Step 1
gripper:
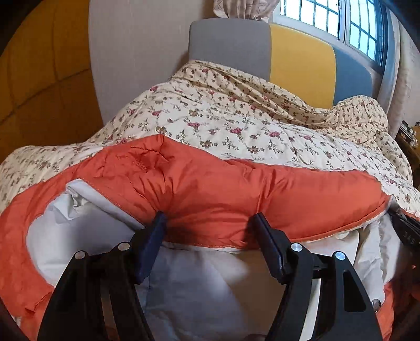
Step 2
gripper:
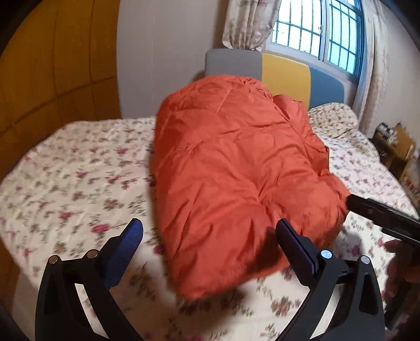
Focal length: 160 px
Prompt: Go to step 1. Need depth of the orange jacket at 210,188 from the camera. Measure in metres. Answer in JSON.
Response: {"value_m": 0.108}

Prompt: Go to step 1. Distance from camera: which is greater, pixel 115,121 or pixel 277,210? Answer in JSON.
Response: {"value": "pixel 115,121"}

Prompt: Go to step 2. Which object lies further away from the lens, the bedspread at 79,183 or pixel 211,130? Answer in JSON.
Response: {"value": "bedspread at 79,183"}

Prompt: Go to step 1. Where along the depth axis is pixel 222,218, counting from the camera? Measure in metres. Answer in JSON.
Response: {"value_m": 0.105}

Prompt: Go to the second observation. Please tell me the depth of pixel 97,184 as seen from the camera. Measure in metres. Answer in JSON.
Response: {"value_m": 0.239}

